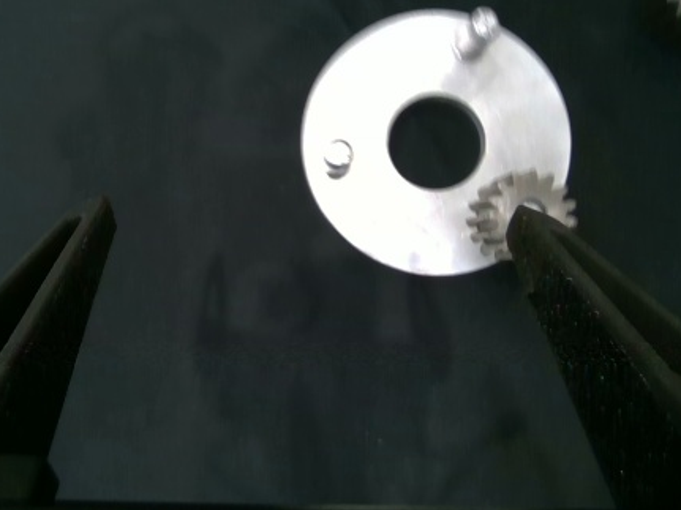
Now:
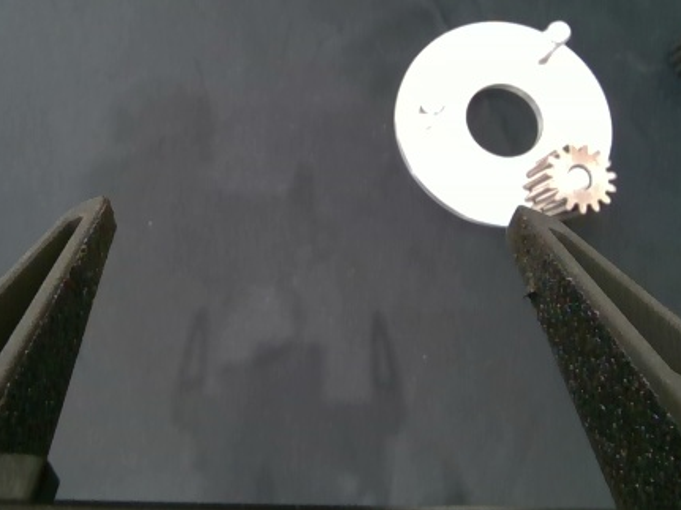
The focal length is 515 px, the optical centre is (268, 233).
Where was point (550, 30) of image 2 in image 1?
[474, 17]
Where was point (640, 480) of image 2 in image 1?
on the gripper
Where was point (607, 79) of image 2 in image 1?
[559, 60]
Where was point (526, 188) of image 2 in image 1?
[472, 224]
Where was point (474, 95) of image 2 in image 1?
[395, 117]
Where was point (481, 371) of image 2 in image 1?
[444, 447]
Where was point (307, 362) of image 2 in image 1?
[246, 469]
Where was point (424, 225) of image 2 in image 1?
[355, 289]
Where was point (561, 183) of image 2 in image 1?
hidden
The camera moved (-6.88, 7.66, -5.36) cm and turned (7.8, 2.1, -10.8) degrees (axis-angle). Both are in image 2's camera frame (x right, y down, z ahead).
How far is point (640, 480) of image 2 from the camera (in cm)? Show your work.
Match in image 1: it moves with the camera, so can't triangulate
Estimated depth ≈ 8.0 cm
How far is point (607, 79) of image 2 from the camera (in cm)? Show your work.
Match in image 1: (559, 60)
Lens distortion: small
With the camera's turn undone = (559, 60) rotated by (-7.8, -2.1, 10.8) degrees = (546, 190)
Disparity in y = 190 − 79 = 111 px
Pixels from centre = 190 − 233 = -43 px
Depth = (focal length × move down − pixels from centre × move ahead) ÷ disparity = (515 × 7.66 − (-43) × (-5.36)) ÷ 111 = (3944.9 − 230.48) ÷ 111 = 3714.42 ÷ 111 = 33.5 cm
